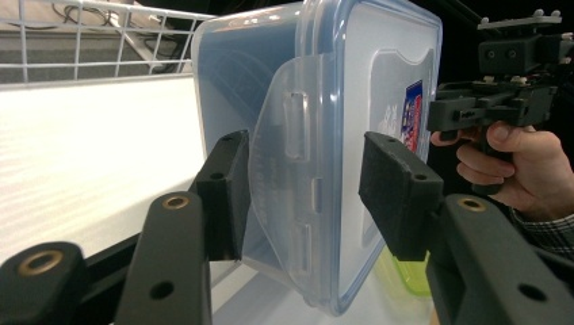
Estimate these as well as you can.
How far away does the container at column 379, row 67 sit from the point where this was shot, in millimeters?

approx. 161 mm

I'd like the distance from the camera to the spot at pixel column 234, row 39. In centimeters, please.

approx. 13.6 cm

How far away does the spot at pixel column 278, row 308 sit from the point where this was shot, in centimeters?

approx. 36.7 cm

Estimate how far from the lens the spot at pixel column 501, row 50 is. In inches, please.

approx. 10.0 in

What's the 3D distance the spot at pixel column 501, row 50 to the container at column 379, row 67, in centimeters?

approx. 17.0 cm

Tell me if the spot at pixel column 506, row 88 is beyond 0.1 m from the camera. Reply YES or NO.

YES

